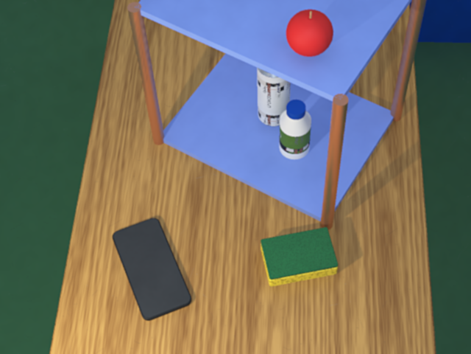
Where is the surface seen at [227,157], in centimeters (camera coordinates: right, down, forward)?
(-1.3, -3.2, 139.0)

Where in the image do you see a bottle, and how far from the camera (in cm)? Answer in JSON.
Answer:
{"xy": [295, 130], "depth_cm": 132.0}

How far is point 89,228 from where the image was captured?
4.389ft

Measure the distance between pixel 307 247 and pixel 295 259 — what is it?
0.027 meters

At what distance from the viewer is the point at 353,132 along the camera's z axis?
140.9cm

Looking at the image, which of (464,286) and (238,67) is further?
(464,286)

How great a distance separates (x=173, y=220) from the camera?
134.0 centimetres

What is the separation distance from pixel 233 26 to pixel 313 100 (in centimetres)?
34.4

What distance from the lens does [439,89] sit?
263.5 cm

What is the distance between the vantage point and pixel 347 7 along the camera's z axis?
1151mm

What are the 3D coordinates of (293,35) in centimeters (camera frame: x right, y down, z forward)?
(7.3, -17.7, 107.2)

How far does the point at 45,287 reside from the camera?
230.9 centimetres

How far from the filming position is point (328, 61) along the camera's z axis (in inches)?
43.32

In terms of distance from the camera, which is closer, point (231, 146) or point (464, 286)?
point (231, 146)

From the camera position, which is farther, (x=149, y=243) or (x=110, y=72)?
(x=110, y=72)

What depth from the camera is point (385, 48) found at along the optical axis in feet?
4.986

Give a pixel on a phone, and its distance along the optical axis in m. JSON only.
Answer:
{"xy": [151, 269], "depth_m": 1.285}

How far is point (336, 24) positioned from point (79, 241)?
0.520 meters

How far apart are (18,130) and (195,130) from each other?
132.5 centimetres
